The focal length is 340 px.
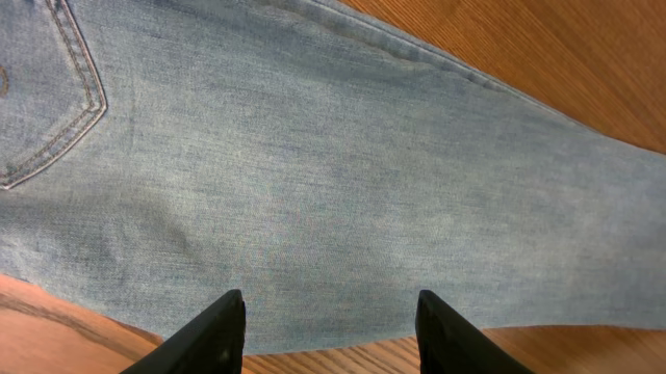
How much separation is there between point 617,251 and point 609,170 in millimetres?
82

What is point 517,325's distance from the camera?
301 mm

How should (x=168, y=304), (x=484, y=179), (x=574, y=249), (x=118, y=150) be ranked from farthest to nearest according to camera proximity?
(x=574, y=249) → (x=484, y=179) → (x=168, y=304) → (x=118, y=150)

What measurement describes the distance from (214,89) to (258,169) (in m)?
0.06

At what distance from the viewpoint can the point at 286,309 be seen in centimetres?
24.3

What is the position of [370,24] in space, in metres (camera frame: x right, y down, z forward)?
(0.025, -0.111, 0.229)

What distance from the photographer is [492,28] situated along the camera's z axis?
25.2 cm

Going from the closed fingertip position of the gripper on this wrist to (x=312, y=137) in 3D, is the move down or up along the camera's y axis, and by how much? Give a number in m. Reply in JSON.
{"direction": "up", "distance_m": 0.068}

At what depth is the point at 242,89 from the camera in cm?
21.4

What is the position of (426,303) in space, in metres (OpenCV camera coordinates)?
(0.024, 0.030, 0.088)

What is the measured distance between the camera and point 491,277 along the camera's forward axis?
0.29 metres

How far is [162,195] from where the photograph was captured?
0.695 feet

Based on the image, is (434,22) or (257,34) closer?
(257,34)

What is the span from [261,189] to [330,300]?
9.8 centimetres

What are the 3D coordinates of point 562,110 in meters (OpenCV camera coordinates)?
(0.191, -0.065, 0.279)

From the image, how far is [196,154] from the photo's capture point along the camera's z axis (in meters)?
0.21

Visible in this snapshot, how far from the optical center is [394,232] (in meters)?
0.26

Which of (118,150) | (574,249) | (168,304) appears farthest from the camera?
(574,249)

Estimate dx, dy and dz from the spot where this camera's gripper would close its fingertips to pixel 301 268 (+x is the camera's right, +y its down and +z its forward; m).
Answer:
(-0.022, 0.024, 0.146)

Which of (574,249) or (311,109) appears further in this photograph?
(574,249)

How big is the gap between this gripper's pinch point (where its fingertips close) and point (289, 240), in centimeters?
14.4

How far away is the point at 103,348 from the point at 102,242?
7.1 cm

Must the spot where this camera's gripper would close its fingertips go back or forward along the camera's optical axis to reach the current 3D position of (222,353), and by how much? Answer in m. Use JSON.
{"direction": "back", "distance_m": 0.017}

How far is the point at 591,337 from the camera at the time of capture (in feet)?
1.07

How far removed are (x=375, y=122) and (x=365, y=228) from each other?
0.08 meters

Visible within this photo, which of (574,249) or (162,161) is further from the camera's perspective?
(574,249)

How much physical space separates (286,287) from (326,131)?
0.11m
